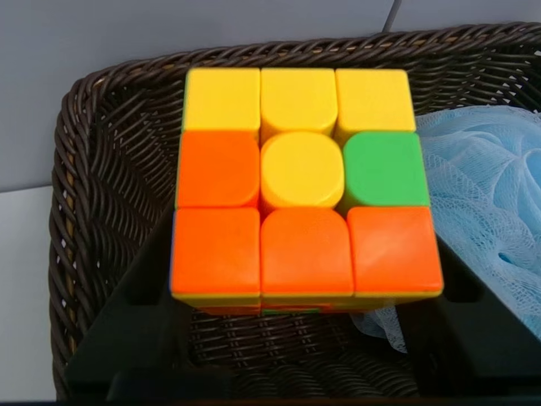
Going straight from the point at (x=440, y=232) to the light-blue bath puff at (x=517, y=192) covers 3.4 cm.
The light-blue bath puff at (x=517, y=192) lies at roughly 15.1 cm from the camera.
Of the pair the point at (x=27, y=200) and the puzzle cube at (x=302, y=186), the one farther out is the point at (x=27, y=200).
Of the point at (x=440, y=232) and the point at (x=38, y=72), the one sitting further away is the point at (x=38, y=72).
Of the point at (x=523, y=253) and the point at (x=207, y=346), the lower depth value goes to the point at (x=523, y=253).
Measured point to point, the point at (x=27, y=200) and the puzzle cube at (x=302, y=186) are 26.2 cm apart.
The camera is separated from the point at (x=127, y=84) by 18.4 cm.
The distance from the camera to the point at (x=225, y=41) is 19.8 cm.
